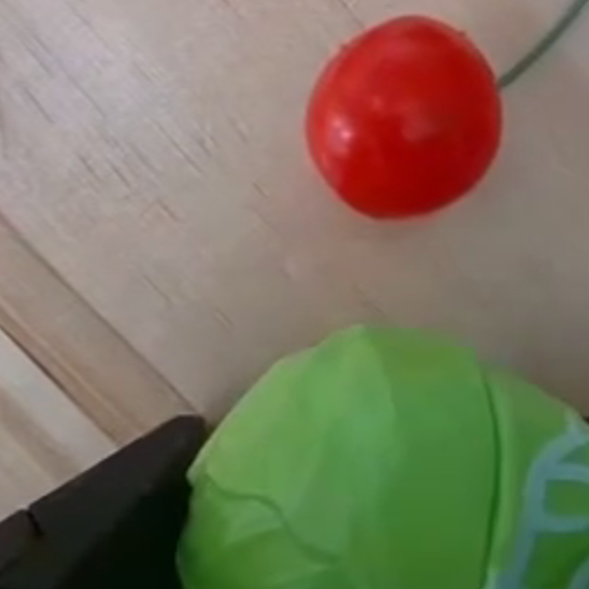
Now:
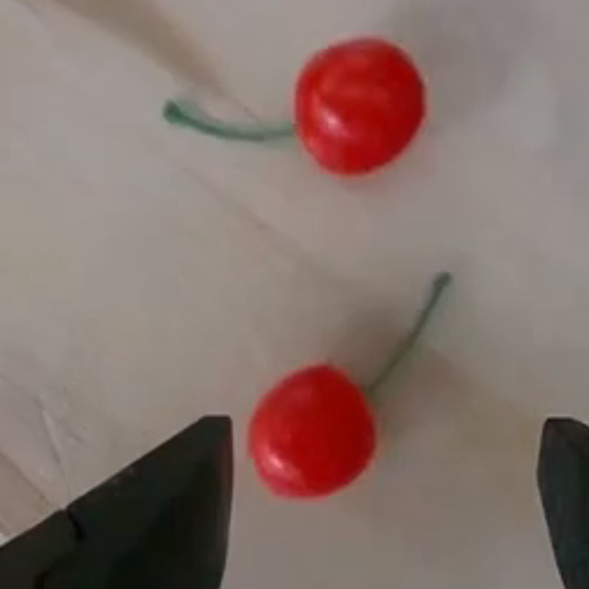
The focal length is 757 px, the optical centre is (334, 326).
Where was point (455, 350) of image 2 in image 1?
out of view
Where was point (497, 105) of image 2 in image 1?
out of view
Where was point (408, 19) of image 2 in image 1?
out of view
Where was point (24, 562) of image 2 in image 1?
on the gripper
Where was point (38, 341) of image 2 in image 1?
out of view
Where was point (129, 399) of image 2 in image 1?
[127, 65]
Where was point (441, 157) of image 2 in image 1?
out of view
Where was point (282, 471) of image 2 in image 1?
[363, 154]
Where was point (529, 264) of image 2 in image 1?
out of view
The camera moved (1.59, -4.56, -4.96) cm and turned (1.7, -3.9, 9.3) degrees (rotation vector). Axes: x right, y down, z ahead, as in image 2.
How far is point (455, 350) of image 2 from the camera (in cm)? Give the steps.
Match in image 1: out of view, so can't triangulate
Estimated depth: about 16.0 cm
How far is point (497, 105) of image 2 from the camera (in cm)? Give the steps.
Match in image 1: out of view, so can't triangulate
Estimated depth: about 16.0 cm
